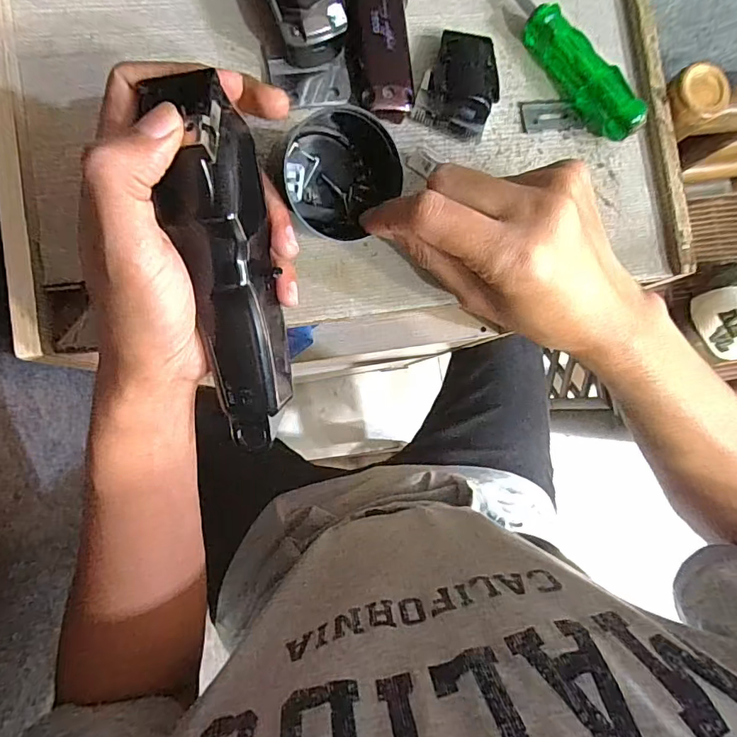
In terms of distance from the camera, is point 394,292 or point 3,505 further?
point 3,505

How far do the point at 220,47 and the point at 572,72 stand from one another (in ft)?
0.70

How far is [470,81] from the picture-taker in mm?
288

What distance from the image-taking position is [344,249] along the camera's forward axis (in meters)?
0.29

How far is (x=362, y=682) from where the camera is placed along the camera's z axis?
0.25 m

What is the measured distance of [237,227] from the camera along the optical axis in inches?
8.26

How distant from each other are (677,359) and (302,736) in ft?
0.91

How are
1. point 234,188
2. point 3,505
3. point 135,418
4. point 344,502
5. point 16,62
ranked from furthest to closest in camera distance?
point 344,502 → point 3,505 → point 16,62 → point 135,418 → point 234,188

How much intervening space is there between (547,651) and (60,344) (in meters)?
0.30

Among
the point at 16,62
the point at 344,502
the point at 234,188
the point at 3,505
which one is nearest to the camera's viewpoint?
the point at 234,188

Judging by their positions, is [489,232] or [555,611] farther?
[555,611]

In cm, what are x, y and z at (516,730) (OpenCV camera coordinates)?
(6.3, 15.4, 20.7)

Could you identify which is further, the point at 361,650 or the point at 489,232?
the point at 361,650

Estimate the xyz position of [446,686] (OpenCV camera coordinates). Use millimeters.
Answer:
(39, 157, 240)

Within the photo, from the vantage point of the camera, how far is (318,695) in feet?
0.81

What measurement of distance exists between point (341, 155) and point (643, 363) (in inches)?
8.05

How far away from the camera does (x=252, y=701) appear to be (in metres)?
0.26

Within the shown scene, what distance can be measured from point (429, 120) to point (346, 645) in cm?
31.8

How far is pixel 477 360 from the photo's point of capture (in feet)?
2.24

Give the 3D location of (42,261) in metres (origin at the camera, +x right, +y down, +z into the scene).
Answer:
(-0.174, -0.057, 0.260)

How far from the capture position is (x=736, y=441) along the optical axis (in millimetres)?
307

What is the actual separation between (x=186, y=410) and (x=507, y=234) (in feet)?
0.62

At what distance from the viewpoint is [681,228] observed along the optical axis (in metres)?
0.31
